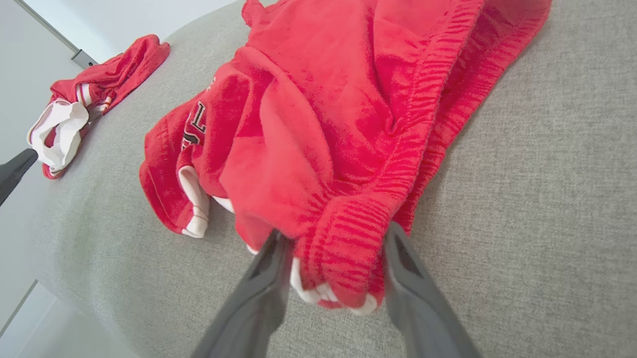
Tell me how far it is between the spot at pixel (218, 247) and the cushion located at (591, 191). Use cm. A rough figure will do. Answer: 21 centimeters
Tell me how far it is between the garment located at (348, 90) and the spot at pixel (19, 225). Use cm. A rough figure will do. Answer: 121 centimeters
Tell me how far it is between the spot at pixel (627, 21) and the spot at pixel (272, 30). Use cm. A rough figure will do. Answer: 23 centimeters
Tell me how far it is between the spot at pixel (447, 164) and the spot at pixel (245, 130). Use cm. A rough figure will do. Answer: 12 centimeters
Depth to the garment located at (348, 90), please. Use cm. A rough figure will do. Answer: 18 centimeters
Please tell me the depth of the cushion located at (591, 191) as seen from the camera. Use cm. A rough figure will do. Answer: 12 centimeters
